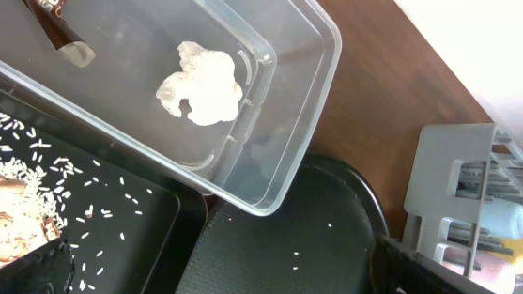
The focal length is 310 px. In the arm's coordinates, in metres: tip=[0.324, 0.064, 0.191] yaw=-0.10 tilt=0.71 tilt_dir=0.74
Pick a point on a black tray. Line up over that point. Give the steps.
Black tray: pixel (144, 260)
Where the gripper would land: (109, 191)
Offset right in the image ≈ 0.034 m
Offset up in the image ≈ -0.066 m
Image right, in the arm's axes = (cos(yaw), sin(yaw)) = (cos(-0.10), sin(-0.10)) = (0.995, -0.100)
Image up, in the arm's axes = (-sin(yaw), cos(yaw)) = (0.100, 0.995)
Move = offset right × image right + offset up × image up = 0.034 × (0.995, -0.100) + (-0.066) × (0.100, 0.995) = (0.027, -0.069) m
New position = tip + move = (0.324, 0.064) + (0.027, -0.069) = (0.351, -0.005) m
Distance to move = √(0.027² + (-0.069)²) = 0.074 m
Already lined up (within 0.02 m)? 0.074 ≥ 0.02, so no
